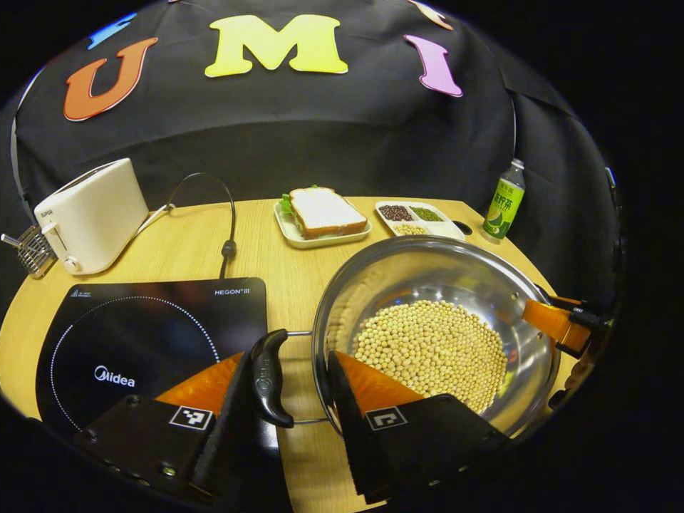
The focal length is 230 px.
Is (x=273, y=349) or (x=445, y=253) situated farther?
(x=445, y=253)

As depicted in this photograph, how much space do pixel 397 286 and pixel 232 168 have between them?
17.99 inches

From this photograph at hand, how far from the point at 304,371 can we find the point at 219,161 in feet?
1.653

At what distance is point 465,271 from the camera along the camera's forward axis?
9.52 inches

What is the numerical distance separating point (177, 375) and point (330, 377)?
0.108m

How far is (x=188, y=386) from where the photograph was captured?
0.077m

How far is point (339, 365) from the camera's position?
123 mm

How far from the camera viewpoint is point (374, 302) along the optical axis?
0.224m

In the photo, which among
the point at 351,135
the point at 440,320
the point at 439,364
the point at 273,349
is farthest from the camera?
the point at 351,135

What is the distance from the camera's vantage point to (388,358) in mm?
194

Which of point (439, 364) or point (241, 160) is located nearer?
point (439, 364)

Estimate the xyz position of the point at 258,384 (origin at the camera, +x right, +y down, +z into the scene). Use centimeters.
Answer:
(-4.2, 8.1, 10.1)

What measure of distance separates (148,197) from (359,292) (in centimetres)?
55.2

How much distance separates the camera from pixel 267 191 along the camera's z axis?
51.1 centimetres

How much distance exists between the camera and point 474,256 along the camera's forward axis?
235 millimetres

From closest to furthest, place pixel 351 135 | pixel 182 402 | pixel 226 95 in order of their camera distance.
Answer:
pixel 182 402
pixel 226 95
pixel 351 135

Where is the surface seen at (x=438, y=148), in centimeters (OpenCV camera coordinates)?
(29.6, -34.5, 54.8)

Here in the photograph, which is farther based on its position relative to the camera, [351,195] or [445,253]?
[351,195]

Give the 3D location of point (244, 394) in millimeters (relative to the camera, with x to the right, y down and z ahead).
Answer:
(-47, 84, 92)

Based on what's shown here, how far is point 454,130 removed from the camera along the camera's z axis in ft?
1.722

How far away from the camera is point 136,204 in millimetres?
290

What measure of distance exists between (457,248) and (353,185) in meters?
0.405

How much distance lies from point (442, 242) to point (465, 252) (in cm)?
3.4
